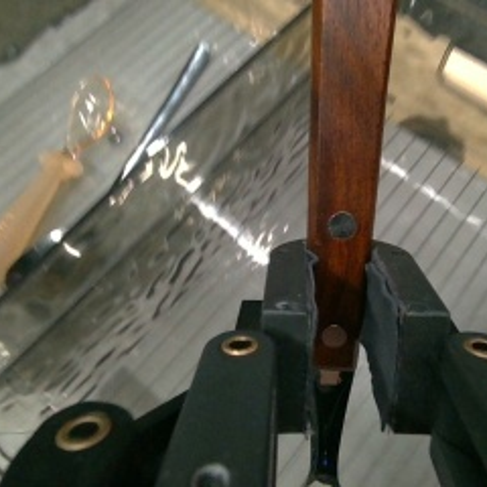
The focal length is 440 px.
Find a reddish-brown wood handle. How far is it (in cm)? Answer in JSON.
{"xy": [354, 23], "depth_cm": 7.6}
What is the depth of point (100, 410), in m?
0.060
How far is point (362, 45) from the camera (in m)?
0.077
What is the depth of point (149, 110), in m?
0.267
